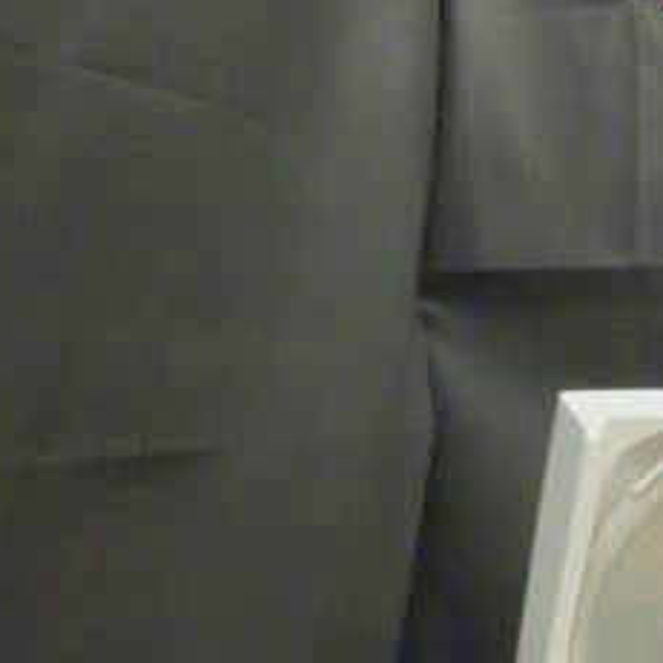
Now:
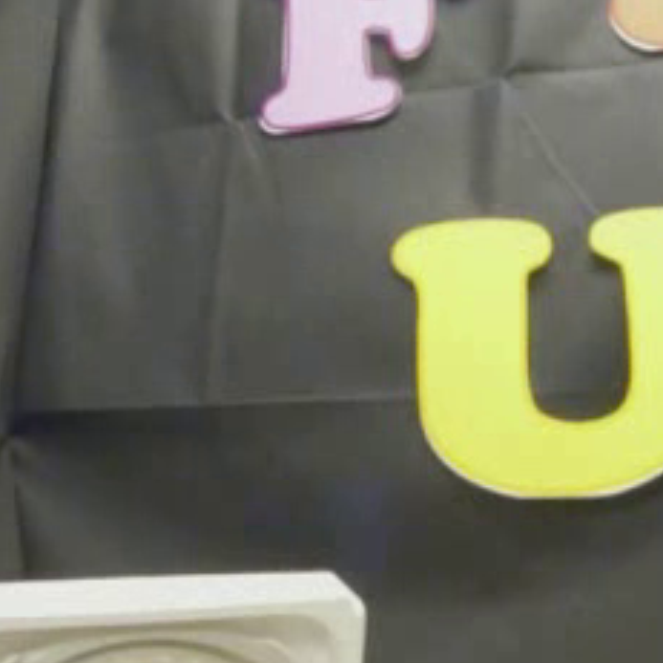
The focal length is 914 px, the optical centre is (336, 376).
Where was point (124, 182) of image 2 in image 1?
[532, 56]
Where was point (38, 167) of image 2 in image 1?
[433, 42]
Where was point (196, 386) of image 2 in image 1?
[625, 252]
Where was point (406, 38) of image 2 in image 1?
out of view
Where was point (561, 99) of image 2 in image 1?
out of view
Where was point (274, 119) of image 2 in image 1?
out of view
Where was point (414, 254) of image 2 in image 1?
out of view
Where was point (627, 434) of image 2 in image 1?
out of view
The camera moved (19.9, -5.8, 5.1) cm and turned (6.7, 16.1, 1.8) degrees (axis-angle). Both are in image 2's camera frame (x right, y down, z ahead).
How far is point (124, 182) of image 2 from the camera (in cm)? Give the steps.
Same point in image 1: (532, 56)
Lens distortion: too large to triangulate
Depth ≈ 118.2 cm
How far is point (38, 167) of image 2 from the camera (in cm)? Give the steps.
Same point in image 1: (433, 42)
Lens distortion: too large to triangulate
Depth ≈ 125.6 cm
